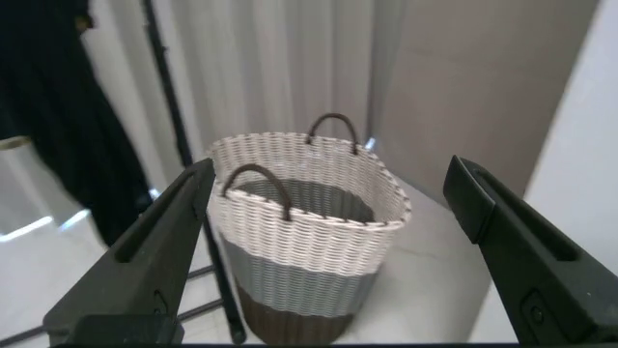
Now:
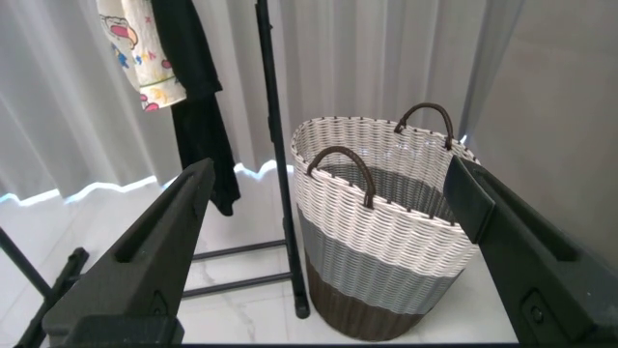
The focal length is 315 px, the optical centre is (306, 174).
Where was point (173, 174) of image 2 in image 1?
[70, 213]
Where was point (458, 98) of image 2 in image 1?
[360, 105]
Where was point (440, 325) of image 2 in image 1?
[372, 319]
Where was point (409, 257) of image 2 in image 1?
[332, 262]
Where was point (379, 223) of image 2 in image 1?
[300, 234]
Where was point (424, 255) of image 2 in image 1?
[345, 257]
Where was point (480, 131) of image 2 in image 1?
[385, 132]
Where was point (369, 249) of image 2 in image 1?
[294, 261]
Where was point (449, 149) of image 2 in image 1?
[356, 154]
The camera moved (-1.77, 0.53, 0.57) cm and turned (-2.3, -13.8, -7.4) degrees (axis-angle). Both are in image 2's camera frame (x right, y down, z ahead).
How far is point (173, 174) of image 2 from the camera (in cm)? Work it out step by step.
Same point in image 1: (70, 213)
Lens distortion: small
With the camera's turn undone = (70, 213) rotated by (2.3, 13.8, 7.4) degrees = (170, 174)
Parallax in x = 170 - 173 = -3 px, too small to triangulate
Depth by eye ≈ 144.2 cm
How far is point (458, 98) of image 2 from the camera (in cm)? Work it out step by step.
Same point in image 1: (360, 105)
Lens distortion: small
With the camera's turn undone = (360, 105) rotated by (2.3, 13.8, 7.4) degrees = (454, 99)
Parallax in x = 454 - 458 = -4 px, too small to triangulate
Depth by eye ≈ 152.6 cm
